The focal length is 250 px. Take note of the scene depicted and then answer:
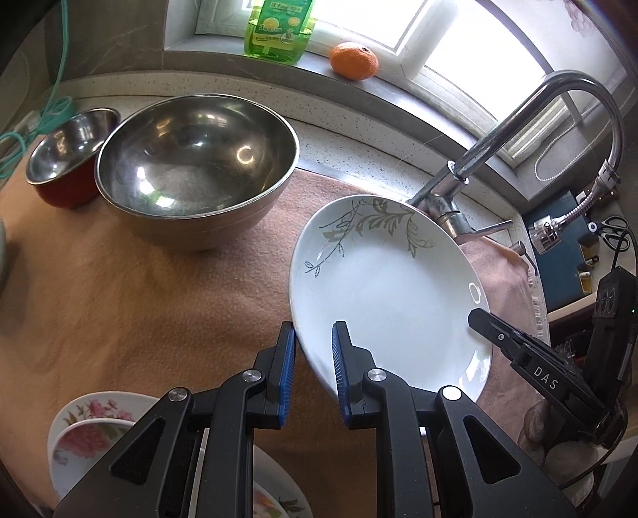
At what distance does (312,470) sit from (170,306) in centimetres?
15.9

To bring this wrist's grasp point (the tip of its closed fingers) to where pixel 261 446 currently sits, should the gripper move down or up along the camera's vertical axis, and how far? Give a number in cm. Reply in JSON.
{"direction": "down", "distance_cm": 9.0}

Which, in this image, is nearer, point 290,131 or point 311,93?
point 290,131

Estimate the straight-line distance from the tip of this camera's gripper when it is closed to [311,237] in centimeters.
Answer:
5.7

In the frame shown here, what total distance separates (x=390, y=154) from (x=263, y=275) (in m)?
0.328

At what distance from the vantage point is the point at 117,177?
12.0cm

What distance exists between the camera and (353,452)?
0.485 feet

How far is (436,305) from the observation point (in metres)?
0.189

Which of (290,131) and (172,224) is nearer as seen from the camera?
(172,224)

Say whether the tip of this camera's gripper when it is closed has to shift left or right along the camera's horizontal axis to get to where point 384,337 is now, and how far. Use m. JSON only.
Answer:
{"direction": "right", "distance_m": 0.050}

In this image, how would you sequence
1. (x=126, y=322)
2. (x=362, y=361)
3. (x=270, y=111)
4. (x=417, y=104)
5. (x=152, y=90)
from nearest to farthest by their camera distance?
(x=362, y=361), (x=126, y=322), (x=270, y=111), (x=152, y=90), (x=417, y=104)

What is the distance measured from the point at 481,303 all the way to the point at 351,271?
0.417 ft

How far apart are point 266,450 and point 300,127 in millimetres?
393

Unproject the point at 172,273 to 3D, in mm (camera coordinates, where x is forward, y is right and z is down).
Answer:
(160, -105, 7)

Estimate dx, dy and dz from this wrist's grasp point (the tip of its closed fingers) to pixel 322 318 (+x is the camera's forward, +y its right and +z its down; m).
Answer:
(0.018, 0.005, -0.002)

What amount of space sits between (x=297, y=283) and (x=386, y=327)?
0.078 m

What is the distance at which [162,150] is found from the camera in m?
0.158

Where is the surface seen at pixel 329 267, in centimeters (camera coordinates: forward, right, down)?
(16.7, 1.1, 0.2)

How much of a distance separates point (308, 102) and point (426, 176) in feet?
0.804

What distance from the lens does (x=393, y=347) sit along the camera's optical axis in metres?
0.162

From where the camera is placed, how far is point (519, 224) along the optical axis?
0.422 m

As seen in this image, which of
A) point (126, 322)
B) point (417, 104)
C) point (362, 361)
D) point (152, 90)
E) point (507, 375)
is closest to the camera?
point (362, 361)

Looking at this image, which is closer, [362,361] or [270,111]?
[362,361]

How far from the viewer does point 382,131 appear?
0.340 meters

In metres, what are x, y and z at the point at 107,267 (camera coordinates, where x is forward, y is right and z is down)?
(0.141, -0.162, 0.002)

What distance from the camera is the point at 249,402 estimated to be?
0.068 meters

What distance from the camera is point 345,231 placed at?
17.9cm
